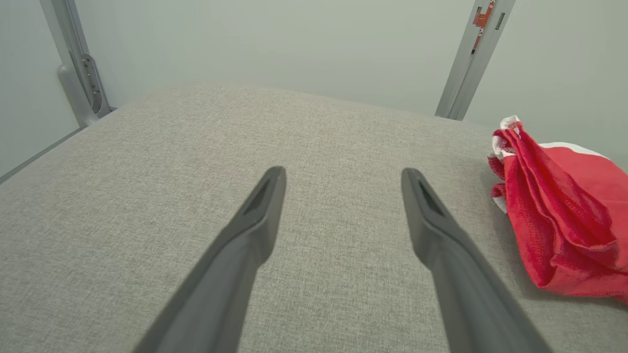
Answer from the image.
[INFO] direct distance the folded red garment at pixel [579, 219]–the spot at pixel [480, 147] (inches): 7
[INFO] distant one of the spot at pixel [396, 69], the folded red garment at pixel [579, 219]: spot at pixel [396, 69]
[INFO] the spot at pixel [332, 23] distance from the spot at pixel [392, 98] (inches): 9
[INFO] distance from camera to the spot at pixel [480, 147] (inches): 14
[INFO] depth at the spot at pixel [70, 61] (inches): 29
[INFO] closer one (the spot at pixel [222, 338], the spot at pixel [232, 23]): spot at pixel [222, 338]
